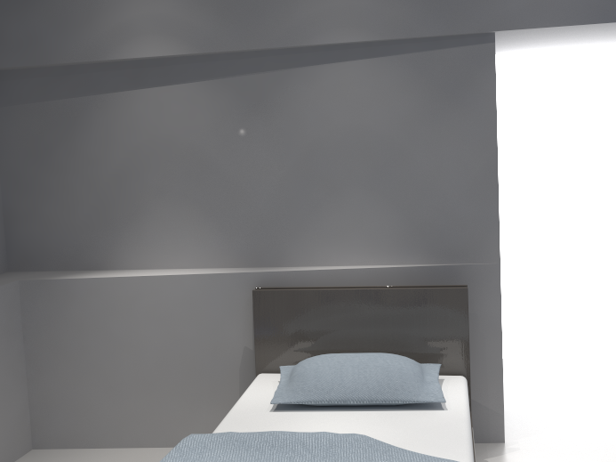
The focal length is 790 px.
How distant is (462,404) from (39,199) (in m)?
2.47

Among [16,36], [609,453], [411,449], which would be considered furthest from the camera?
[16,36]

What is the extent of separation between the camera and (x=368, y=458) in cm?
268

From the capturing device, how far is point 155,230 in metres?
4.14

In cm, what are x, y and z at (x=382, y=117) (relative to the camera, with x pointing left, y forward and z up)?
(-37, 387, 56)

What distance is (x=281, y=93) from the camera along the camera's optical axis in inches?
155

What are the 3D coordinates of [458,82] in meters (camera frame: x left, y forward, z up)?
(-0.72, 3.80, 0.71)

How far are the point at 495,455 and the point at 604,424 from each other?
736mm

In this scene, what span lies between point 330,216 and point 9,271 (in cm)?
183

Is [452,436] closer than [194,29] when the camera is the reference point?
Yes

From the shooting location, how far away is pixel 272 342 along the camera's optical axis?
3864 millimetres

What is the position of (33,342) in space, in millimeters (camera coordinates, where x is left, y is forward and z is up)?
(1423, 4042, -576)

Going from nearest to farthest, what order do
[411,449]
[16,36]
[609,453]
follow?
[411,449] → [609,453] → [16,36]

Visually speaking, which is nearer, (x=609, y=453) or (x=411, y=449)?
(x=411, y=449)

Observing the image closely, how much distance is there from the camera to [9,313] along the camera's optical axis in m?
3.93

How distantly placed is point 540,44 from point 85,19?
2462 mm

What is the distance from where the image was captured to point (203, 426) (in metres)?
4.04

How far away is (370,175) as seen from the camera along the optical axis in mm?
3919

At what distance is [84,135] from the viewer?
415cm

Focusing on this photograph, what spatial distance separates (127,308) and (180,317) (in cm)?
27

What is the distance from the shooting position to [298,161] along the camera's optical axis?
397cm

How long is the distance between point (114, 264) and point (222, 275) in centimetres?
67
